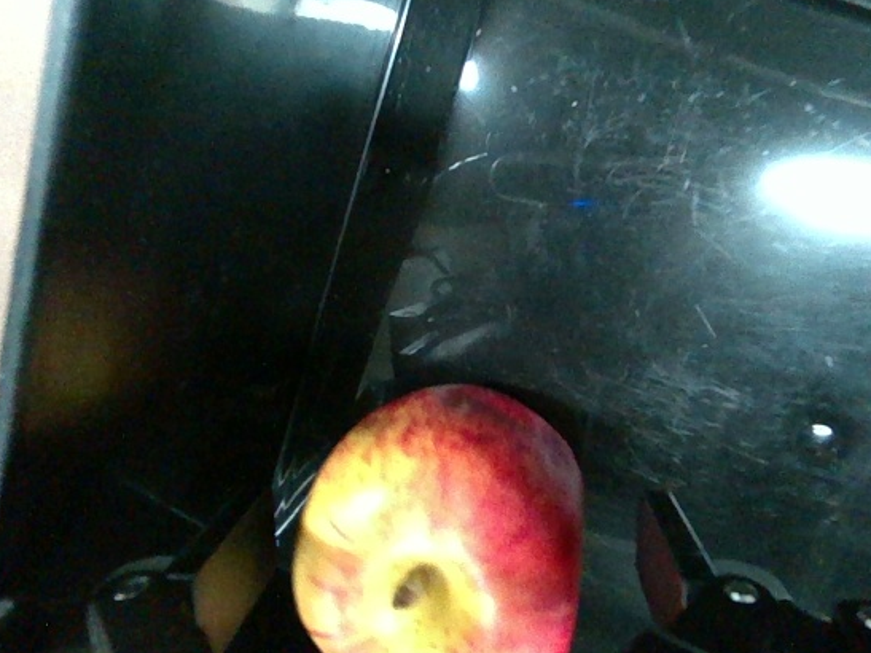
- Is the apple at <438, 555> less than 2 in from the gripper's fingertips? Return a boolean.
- True
